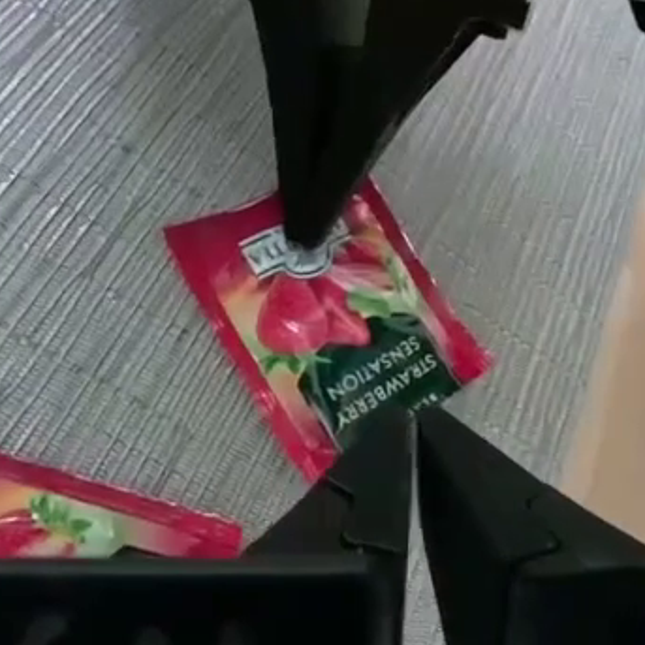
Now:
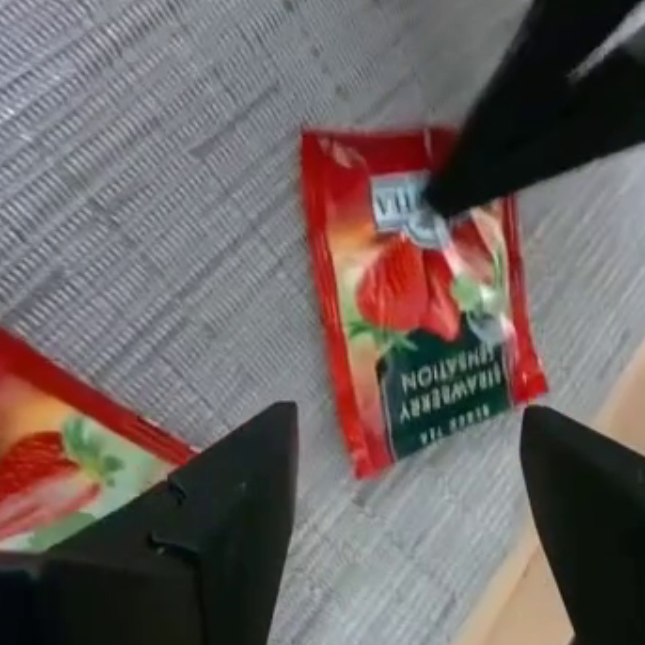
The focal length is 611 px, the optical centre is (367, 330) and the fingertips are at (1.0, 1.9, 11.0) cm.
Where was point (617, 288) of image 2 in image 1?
[556, 253]
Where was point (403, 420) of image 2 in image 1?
[343, 425]
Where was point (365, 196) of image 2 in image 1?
[239, 258]
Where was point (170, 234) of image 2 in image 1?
[81, 338]
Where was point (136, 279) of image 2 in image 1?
[64, 379]
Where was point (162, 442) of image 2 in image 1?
[121, 500]
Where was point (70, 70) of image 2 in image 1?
out of view
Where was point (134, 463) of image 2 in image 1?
[100, 520]
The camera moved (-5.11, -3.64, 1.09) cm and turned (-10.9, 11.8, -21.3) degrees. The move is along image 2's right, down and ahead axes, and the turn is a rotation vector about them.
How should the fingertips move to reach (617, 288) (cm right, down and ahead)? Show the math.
Match in image 1: (556, 253)
Lens distortion: small
With the camera's turn undone = (556, 253) rotated by (10.9, -11.8, 21.3) degrees = (467, 191)
Shift in x = 467 − 617 = -150 px
Pixels from centre = 467 − 367 = 100 px
Depth = (focal length × move right − pixels from centre × move ahead) / shift = (611 × (-5.11) − 100 × 1.09) / (-150) = (-3122.21 − 109) / (-150) = -3231.21 / (-150) = 21.5 cm
Right of the camera = (x − centre x) × depth / focal length = (617 − 367) × 21.5 / 611 = 8.8 cm
Down from the camera = (y − centre y) × depth / focal length = (288 − 330) × 21.5 / 611 = -1.5 cm
From the fingertips = (right, down, depth) − fingertips = (8.8, -1.5, 21.5) − (1.0, 1.9, 11.0) = (7.8, -3.4, 10.5) cm
Is that point where the fingertips would close? no
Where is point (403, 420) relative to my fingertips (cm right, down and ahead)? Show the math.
Match in image 1: (343, 425)
Lens distortion: small
With the camera's turn undone = (343, 425) rotated by (10.9, -11.8, 21.3) degrees = (205, 272)
Shift in x = 205 − 403 = -198 px
Pixels from centre = 205 − 367 = -162 px
Depth = (focal length × move right − pixels from centre × move ahead) / shift = (611 × (-5.11) − (-162) × 1.09) / (-198) = (-3122.21 − (-176.58)) / (-198) = -2945.63 / (-198) = 14.9 cm
Right of the camera = (x − centre x) × depth / focal length = (403 − 367) × 14.9 / 611 = 0.9 cm
Down from the camera = (y − centre y) × depth / focal length = (420 − 330) × 14.9 / 611 = 2.2 cm
From the fingertips = (right, down, depth) − fingertips = (0.9, 2.2, 14.9) − (1.0, 1.9, 11.0) = (-0.1, 0.3, 3.9) cm
Is that point where the fingertips would close? no
